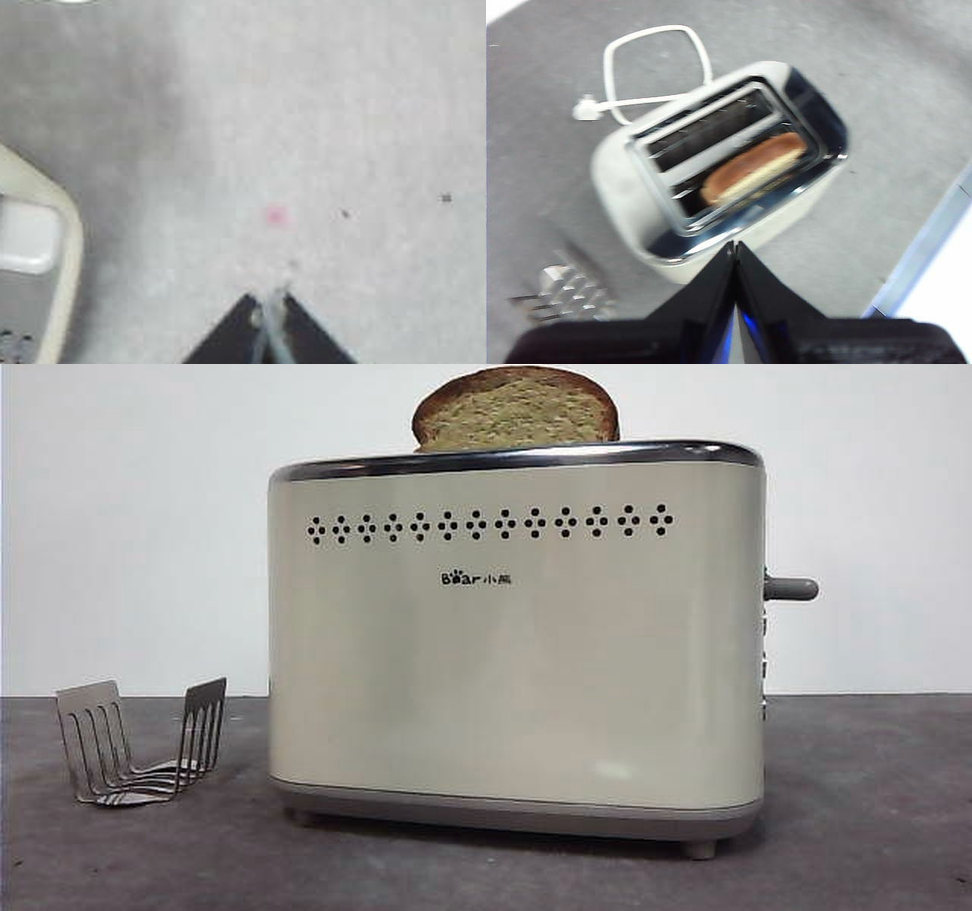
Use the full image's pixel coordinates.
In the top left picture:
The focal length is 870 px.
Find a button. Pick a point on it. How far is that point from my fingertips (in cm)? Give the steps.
Where the fingertips would meet: at (281, 311), depth ≈ 13.4 cm
Button: at (18, 239), depth ≈ 31.5 cm
Forward = object depth - fingertip depth = 31.5 - 13.4 = 18.1 cm
Right of the fingertips ≈ -9.5 cm
Down from the fingertips ≈ 0.9 cm
Total distance = √(forward² + right² + down²) = √(18.1² + (-9.5)² + 0.9²) = 20.5 cm
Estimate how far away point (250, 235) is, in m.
0.453
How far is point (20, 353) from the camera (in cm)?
38.1
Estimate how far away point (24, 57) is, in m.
0.501
